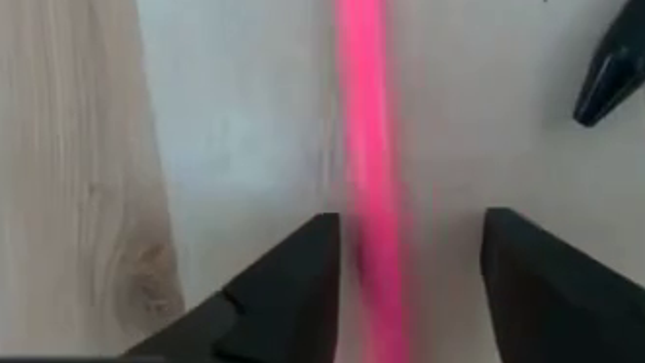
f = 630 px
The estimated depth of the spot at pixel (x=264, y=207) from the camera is 11.0 centimeters.
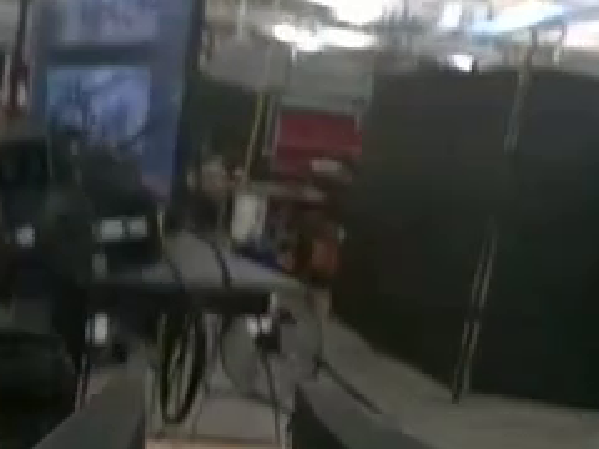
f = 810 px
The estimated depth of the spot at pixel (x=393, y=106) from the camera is 485.1 centimeters.
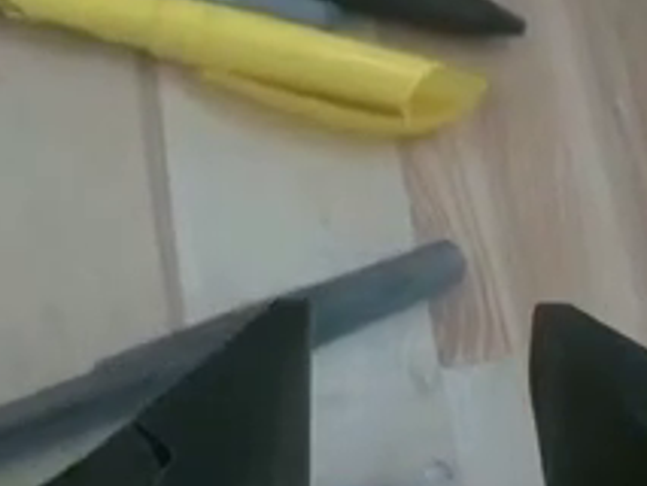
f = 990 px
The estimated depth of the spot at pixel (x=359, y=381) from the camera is 17.2 centimeters.
